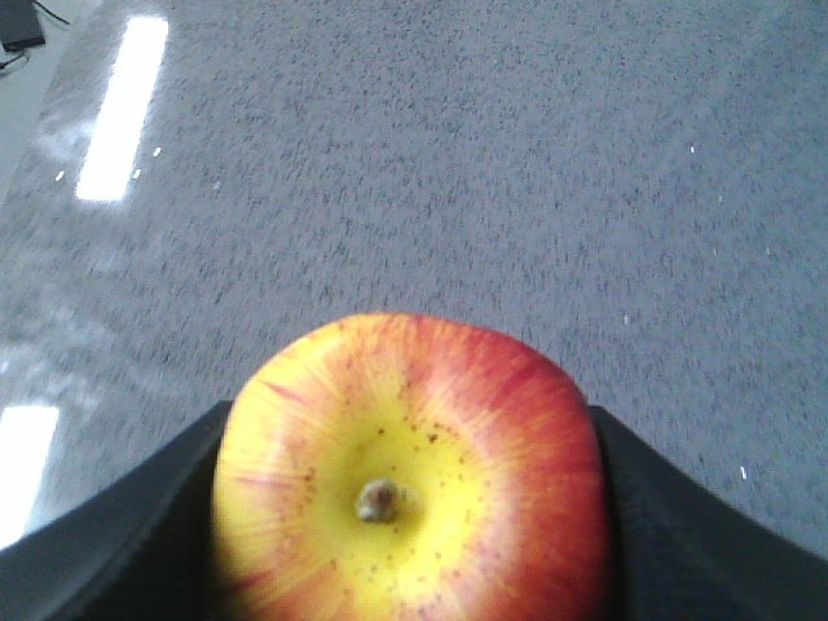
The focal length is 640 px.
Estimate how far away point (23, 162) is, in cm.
41.7
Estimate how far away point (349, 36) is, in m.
0.513
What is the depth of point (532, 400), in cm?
9.6
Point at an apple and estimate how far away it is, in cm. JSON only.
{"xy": [409, 472], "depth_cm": 9.1}
